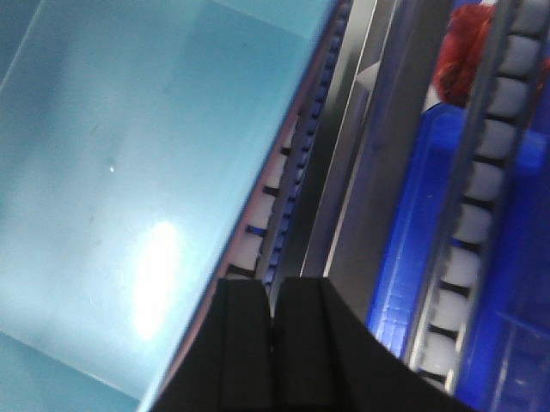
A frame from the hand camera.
Are the camera and the spot at pixel (546, 184) separated by more than 70 cm? Write 1 for yes and 0 for no. 0
Give me the range from the camera to the spot at pixel (120, 345). Measure in centimeters. 28.5
Does the camera see the spot at pixel (282, 132) at a greater distance than the spot at pixel (74, 207)? Write 1 for yes and 0 for no. 0
Which is nearer to the camera, would you say: the spot at pixel (500, 18) or the spot at pixel (256, 331)? spot at pixel (256, 331)
